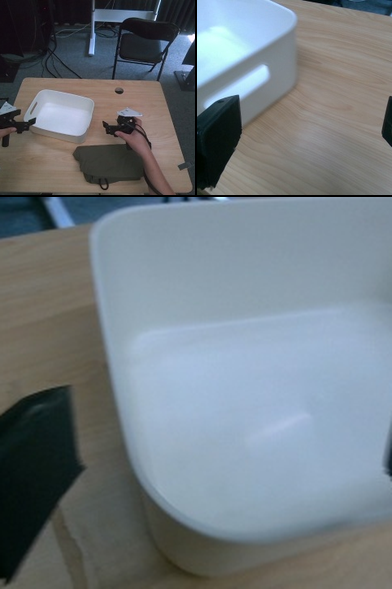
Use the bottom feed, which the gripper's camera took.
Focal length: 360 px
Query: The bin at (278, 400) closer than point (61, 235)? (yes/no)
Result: yes
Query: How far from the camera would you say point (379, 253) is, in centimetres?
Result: It's roughly 29.2 centimetres from the lens.
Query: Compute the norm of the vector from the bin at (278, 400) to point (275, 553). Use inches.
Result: Just about 4.2 inches.
